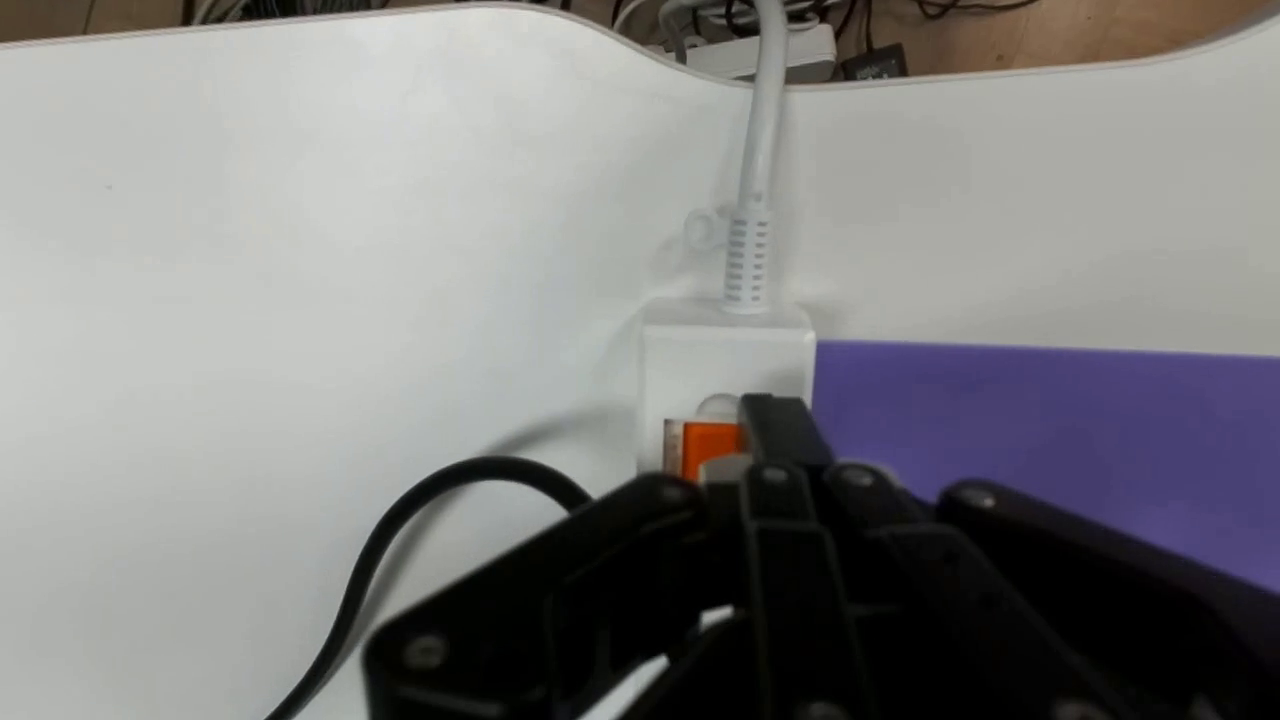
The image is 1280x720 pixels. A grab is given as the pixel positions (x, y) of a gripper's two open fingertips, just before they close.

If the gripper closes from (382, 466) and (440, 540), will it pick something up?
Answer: Yes

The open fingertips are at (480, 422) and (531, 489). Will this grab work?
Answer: No

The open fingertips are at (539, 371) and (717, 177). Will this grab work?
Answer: No

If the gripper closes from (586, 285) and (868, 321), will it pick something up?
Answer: Yes

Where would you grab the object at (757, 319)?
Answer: [[622, 321], [825, 333]]

